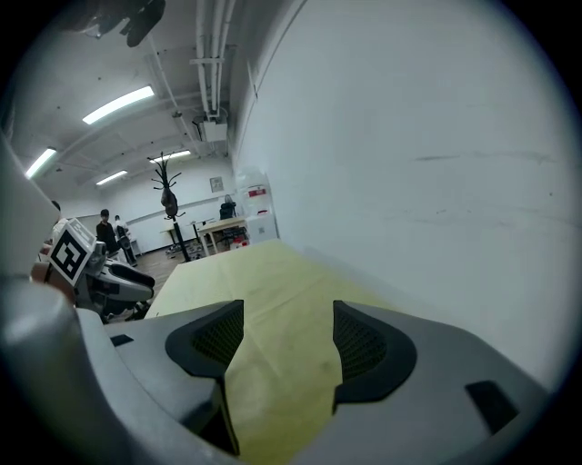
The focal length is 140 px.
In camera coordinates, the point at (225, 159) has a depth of 4.390 metres.
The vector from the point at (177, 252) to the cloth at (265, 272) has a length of 4.652 metres.
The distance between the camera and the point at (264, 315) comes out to 0.281 metres.
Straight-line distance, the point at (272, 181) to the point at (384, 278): 1.149 metres.
